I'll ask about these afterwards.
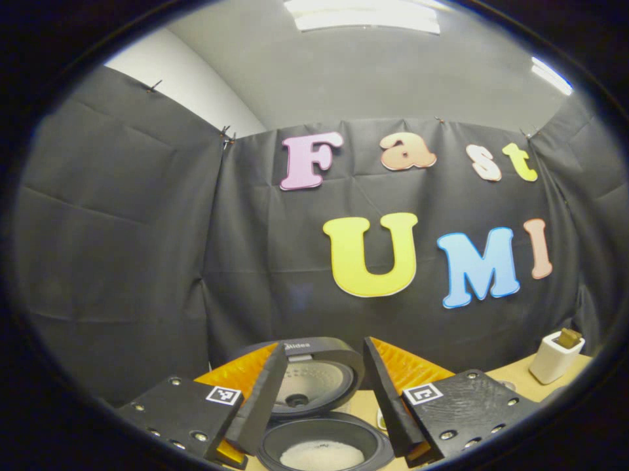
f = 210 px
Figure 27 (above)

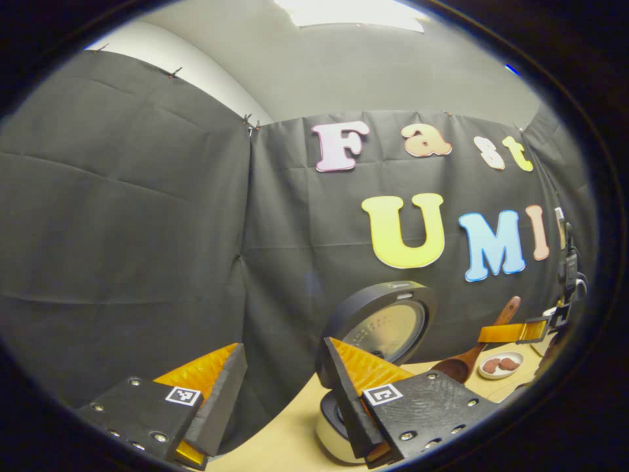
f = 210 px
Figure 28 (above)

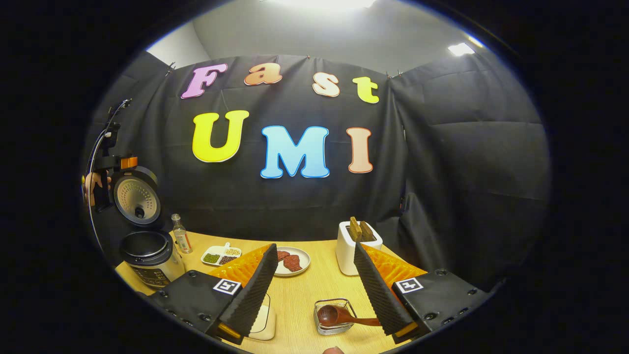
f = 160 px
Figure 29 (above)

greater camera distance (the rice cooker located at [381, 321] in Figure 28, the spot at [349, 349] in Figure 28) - the rice cooker located at [381, 321] in Figure 28
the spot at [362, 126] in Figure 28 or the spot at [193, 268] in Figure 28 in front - the spot at [193, 268] in Figure 28
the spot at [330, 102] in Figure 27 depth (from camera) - 208.5 cm
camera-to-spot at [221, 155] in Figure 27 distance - 105.1 cm
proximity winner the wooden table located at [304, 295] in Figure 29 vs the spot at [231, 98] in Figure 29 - the wooden table located at [304, 295] in Figure 29
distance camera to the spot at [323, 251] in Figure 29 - 62.5 cm
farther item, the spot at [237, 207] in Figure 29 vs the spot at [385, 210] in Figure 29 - the spot at [385, 210] in Figure 29
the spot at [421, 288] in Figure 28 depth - 31.5 cm
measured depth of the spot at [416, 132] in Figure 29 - 79.0 cm
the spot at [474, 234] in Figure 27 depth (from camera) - 63.7 cm
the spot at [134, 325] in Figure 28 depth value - 36.9 cm
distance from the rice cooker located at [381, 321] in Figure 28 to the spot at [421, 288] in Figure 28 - 9.4 cm
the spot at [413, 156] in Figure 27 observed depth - 79.7 cm
